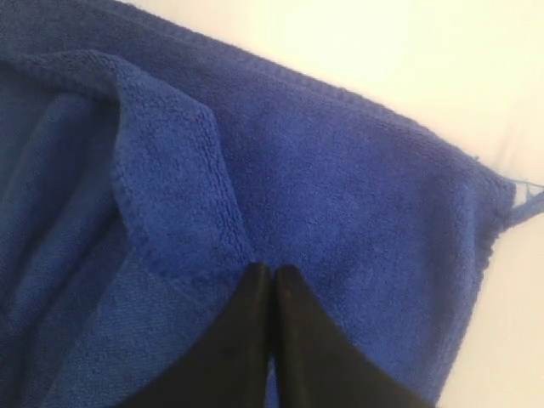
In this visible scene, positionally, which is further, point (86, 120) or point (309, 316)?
point (86, 120)

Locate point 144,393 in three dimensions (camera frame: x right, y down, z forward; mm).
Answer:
(-18, 30, 60)

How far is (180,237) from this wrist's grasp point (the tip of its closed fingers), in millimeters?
42

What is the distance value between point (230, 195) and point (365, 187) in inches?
2.20

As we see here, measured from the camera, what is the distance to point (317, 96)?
0.173 meters

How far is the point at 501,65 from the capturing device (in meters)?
0.170

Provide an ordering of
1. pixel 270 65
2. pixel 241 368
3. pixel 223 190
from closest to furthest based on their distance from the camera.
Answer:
pixel 241 368 < pixel 223 190 < pixel 270 65

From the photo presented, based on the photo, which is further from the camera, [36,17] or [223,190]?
[36,17]

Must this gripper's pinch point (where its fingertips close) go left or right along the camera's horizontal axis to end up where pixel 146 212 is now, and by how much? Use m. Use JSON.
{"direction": "left", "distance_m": 0.041}

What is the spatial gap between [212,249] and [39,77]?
0.104 meters

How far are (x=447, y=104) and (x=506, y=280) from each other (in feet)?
0.241

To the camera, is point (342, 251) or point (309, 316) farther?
point (342, 251)

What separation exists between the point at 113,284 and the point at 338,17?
14.0 centimetres

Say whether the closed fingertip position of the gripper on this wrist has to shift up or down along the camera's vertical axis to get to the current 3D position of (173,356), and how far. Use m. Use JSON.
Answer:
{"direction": "down", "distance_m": 0.030}

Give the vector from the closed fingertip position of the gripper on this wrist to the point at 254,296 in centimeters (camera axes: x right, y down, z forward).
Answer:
(-0.3, -0.7, -2.5)

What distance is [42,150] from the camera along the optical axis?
0.553ft

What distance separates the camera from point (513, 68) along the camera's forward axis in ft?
0.556

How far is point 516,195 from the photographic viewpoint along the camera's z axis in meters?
0.167

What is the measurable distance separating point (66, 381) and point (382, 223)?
13.4 centimetres

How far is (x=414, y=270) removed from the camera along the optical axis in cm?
16.7

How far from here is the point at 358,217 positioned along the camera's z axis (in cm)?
17.0

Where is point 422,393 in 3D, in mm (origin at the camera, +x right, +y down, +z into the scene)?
(59, 81, 165)

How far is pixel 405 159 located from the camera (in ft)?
0.553

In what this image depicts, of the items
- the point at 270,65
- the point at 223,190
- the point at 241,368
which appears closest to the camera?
the point at 241,368

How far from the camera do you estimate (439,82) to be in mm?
172

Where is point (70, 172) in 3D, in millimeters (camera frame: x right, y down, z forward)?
(-82, -5, 172)
